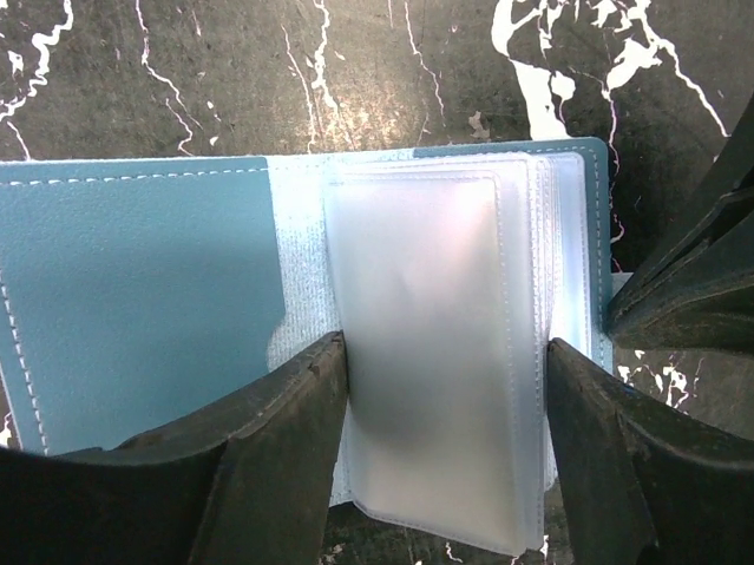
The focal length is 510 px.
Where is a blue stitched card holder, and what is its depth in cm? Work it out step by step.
Pixel: (169, 270)
Opposite edges: (1, 368), (607, 344)
Apparent size = √((607 - 1)² + (368 - 344)²) = 606 px
Physical size ≈ 16.0 cm
Depth = focal length · physical size / apparent size = 510 · 16.0 / 606 = 13.5 cm
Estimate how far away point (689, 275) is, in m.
0.116
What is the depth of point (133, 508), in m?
0.051
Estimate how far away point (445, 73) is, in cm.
14.5
